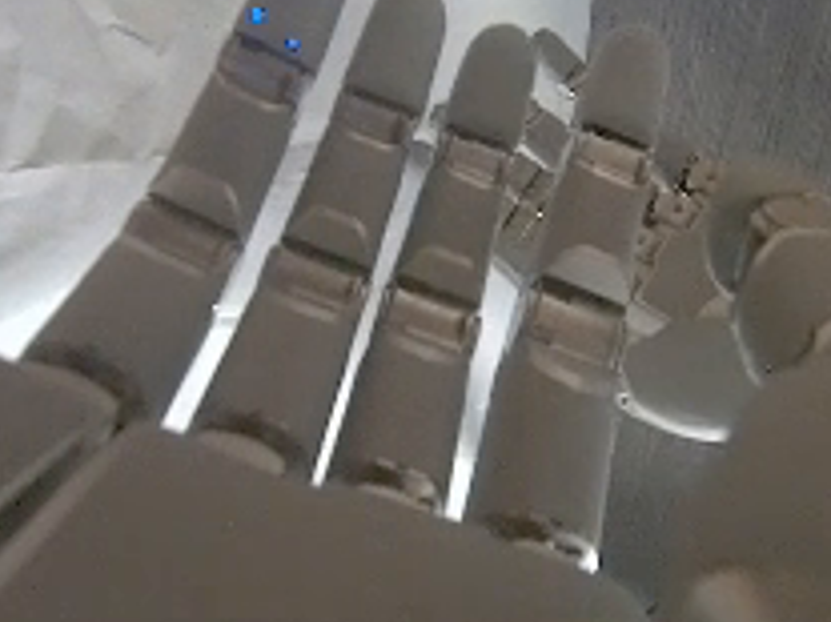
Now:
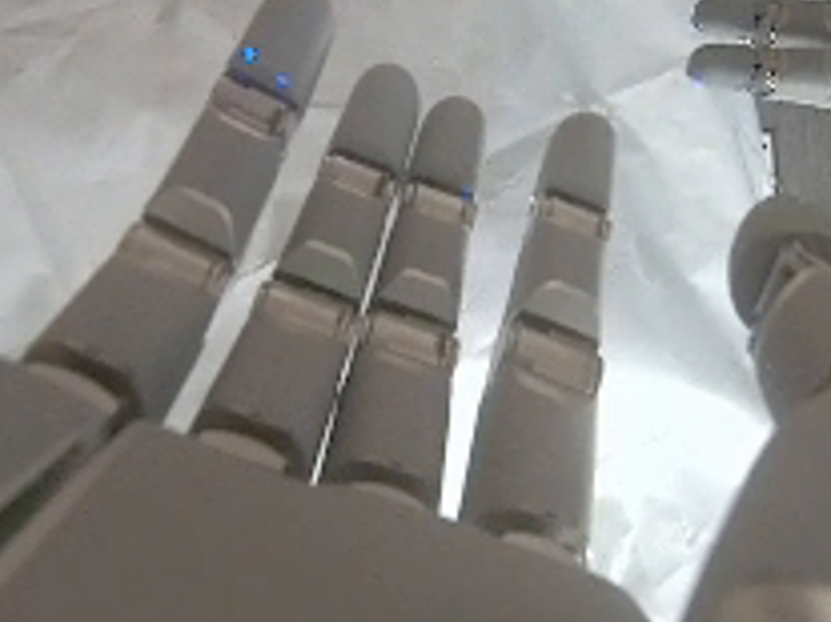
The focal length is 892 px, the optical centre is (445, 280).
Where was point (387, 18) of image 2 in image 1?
out of view
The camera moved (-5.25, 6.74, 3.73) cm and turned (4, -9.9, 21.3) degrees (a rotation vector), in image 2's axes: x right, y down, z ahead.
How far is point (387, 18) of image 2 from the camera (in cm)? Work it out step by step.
In image 1: out of view, so can't triangulate
Estimated depth ≈ 68.3 cm
